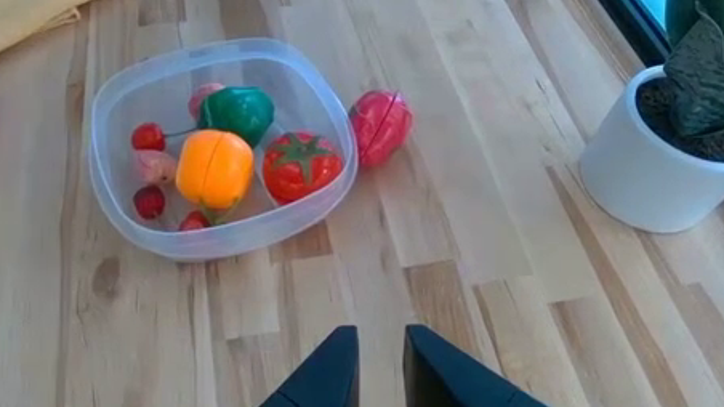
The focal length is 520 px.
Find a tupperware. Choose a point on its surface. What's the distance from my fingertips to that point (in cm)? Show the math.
Where the fingertips would meet: at (387, 348), depth ≈ 10.9 cm
Tupperware: at (176, 242), depth ≈ 32.4 cm
Forward = object depth - fingertip depth = 32.4 - 10.9 = 21.5 cm
Right of the fingertips ≈ -11.0 cm
Down from the fingertips ≈ -2.9 cm
Straight-line distance = √(forward² + right² + down²) = √(21.5² + (-11.0)² + (-2.9)²) = 24.3 cm
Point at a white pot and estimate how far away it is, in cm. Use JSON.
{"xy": [689, 120], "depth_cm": 32.9}
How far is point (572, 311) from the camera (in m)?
0.356
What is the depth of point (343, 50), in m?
0.479
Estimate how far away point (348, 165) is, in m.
0.366
